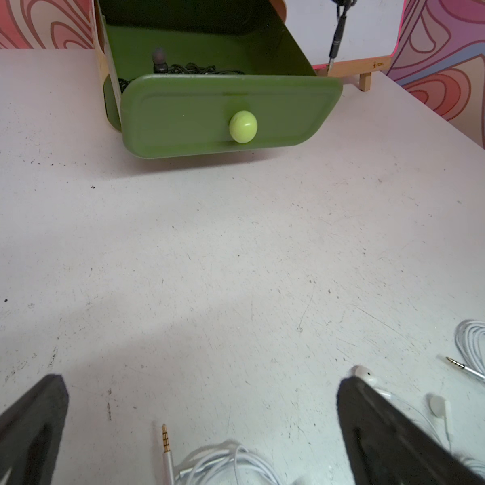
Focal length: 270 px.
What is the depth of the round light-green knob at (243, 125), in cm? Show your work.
Physical size ~ 2.4 cm
Edge pixels: (232, 137), (254, 116)
Size in the image = sqrt((254 - 232)**2 + (137 - 116)**2) = 30 px
Distance = focal length * physical size / size in the image = 270 * 2.4 / 30 = 21.6 cm
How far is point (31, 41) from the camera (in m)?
0.434
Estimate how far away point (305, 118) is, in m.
0.255
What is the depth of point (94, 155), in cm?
31.3
